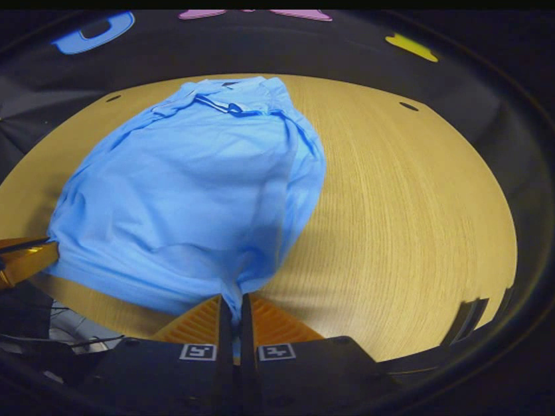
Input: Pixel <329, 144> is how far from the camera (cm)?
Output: In this image, the depth of pixel <329, 144> is roughly 25.6 cm.
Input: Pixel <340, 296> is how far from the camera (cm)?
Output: In this image, the depth of pixel <340, 296> is roughly 14.8 cm.
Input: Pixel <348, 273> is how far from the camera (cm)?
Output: In this image, the depth of pixel <348, 273> is roughly 16.0 cm.
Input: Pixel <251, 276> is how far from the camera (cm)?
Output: In this image, the depth of pixel <251, 276> is roughly 14.6 cm.
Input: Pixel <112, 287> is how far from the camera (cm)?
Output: In this image, the depth of pixel <112, 287> is roughly 12.4 cm.
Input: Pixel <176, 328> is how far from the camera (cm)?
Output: In this image, the depth of pixel <176, 328> is roughly 7.6 cm.
